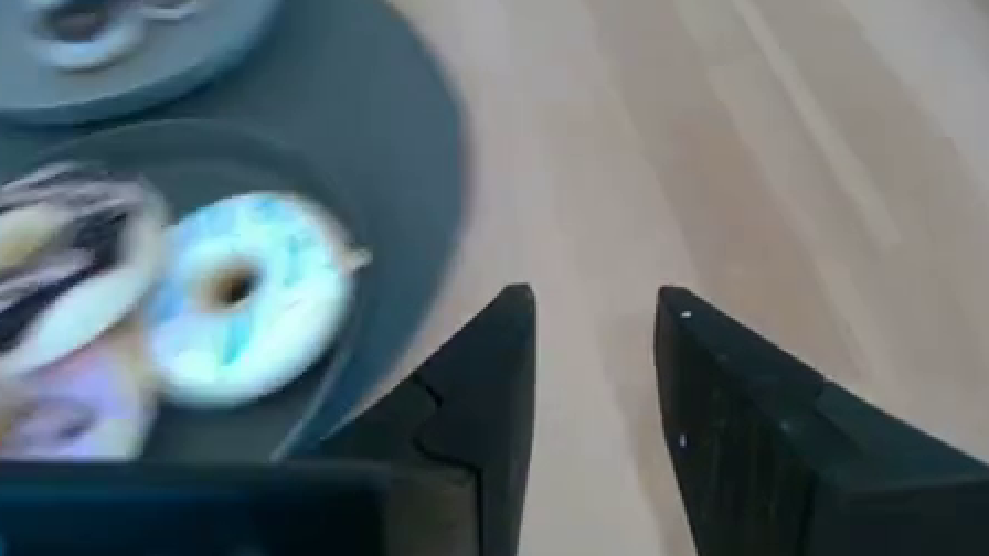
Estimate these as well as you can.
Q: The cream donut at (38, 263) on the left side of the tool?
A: Yes.
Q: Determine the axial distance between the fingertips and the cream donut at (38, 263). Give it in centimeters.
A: Approximately 10.6 centimeters.
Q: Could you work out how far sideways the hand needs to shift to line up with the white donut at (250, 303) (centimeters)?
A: 11.0 centimeters to the left.
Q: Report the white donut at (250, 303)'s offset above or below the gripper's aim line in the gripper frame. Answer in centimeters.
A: 6.1 centimeters down.
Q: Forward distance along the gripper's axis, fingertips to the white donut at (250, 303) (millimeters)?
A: Approximately 127 millimeters.
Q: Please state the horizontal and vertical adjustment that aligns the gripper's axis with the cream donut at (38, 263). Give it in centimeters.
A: 16.6 centimeters to the left, 3.6 centimeters down.
